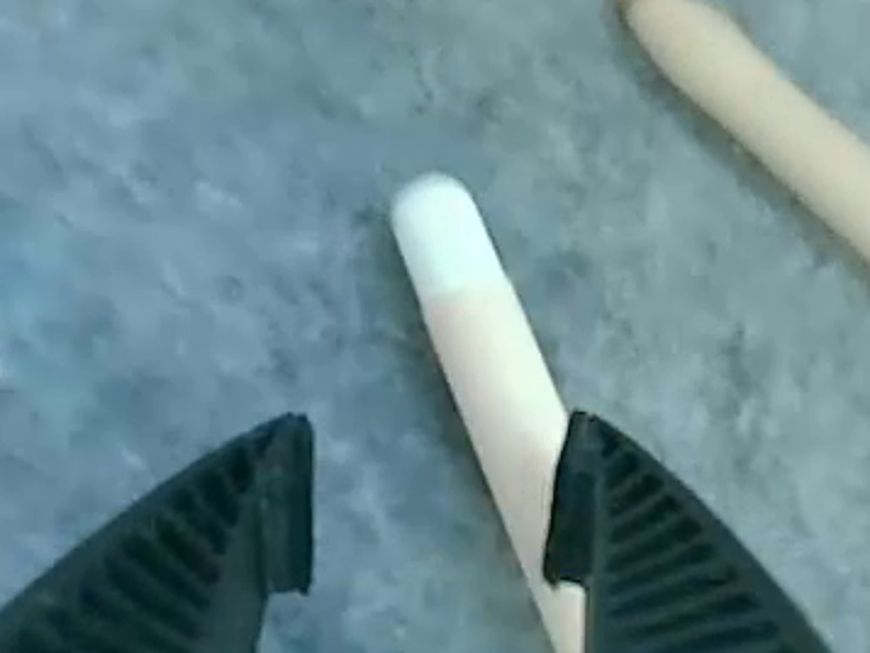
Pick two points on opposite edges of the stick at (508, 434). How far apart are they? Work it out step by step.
Actual span ≈ 1.2 cm
Opposite edges: (474, 448), (567, 411)
Span in pixels = √((567 - 474)² + (448 - 411)²) = 100 px
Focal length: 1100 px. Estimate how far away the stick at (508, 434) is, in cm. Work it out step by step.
Distance from the camera = focal length · actual span / span in pixels = 1100 · 1.2 / 100 = 13.2 cm
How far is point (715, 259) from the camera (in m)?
0.140
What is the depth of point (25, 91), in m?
0.140
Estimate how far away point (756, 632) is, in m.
0.093
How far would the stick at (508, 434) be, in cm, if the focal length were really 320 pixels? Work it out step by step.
Distance from the camera = focal length · actual span / span in pixels = 320 · 1.2 / 100 = 3.8 cm
